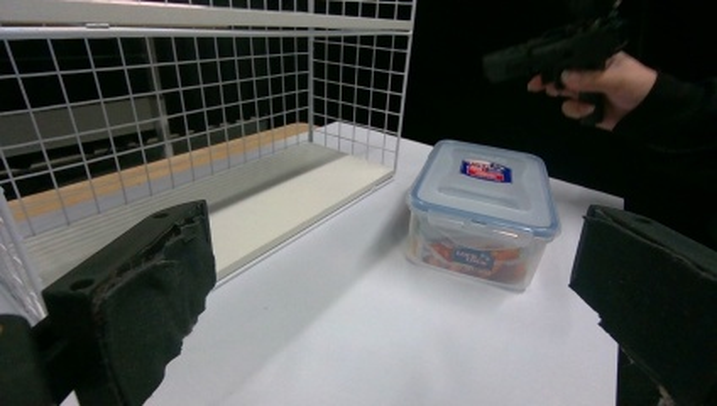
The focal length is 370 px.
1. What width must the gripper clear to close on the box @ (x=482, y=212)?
about 120mm
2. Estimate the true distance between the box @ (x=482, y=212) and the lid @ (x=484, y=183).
about 58mm
